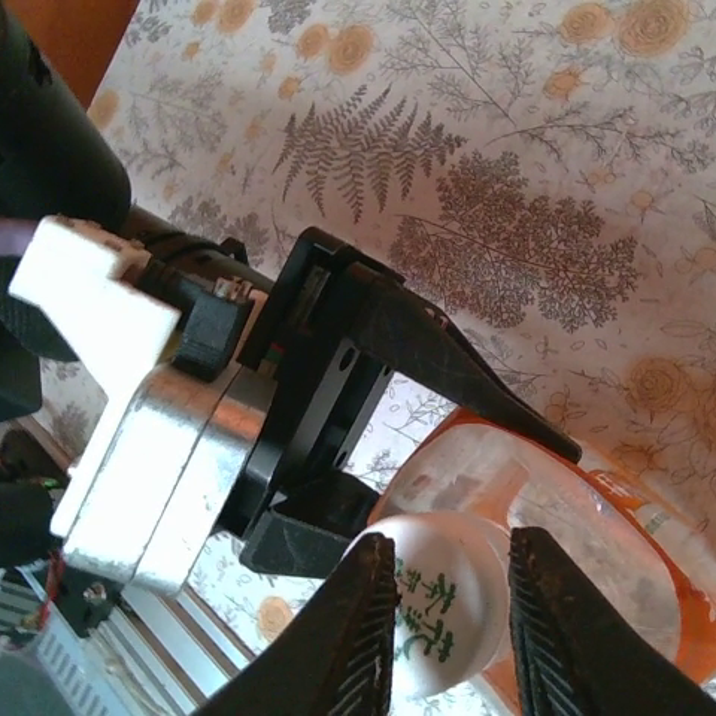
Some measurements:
What is the full left/right, up/down, forward/back move of the jaws toward the white cap @ x=442, y=612 in centimetres? Answer in JSON. Positive means left and down and forward.
=> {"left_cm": 0.2, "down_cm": 0.7, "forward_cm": -0.5}
